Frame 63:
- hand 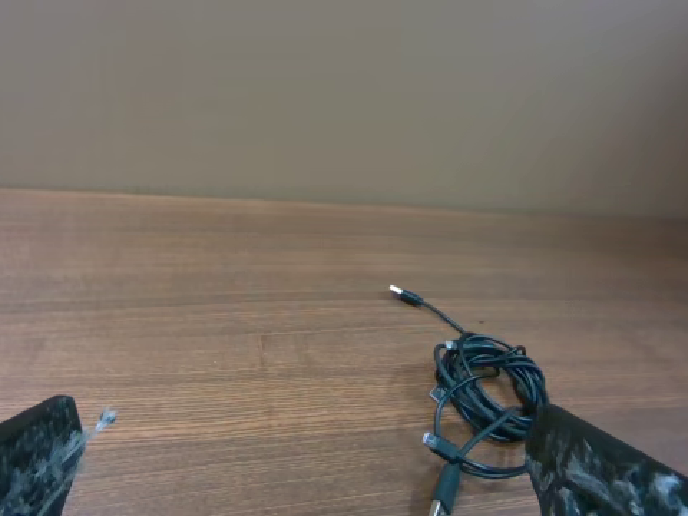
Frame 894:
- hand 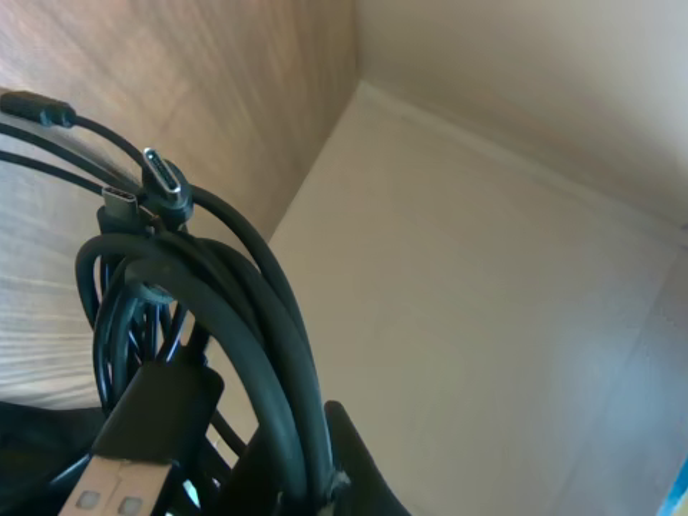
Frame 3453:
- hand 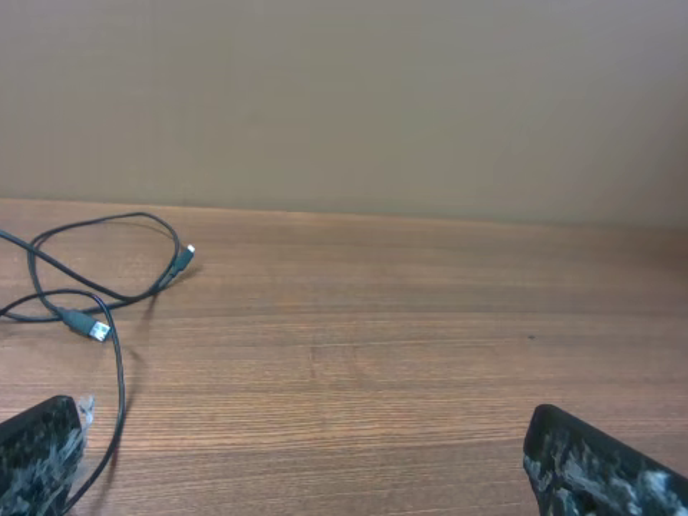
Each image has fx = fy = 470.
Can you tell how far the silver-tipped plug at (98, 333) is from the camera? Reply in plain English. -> It's roughly 35.6cm from the lens.
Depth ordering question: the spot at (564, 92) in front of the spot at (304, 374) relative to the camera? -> No.
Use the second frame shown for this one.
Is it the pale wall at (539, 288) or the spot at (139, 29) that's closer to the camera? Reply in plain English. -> It looks like the spot at (139, 29) is nearer.
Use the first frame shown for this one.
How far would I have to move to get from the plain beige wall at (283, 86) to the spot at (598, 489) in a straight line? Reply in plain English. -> roughly 56.2cm
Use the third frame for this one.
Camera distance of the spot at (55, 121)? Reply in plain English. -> About 52.1cm.
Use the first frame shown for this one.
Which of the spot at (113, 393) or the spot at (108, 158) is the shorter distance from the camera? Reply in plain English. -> the spot at (113, 393)
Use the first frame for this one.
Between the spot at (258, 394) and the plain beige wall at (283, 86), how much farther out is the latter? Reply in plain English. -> by 24.1cm
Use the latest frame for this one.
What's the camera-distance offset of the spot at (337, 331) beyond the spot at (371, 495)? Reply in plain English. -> Close to 13.5cm.
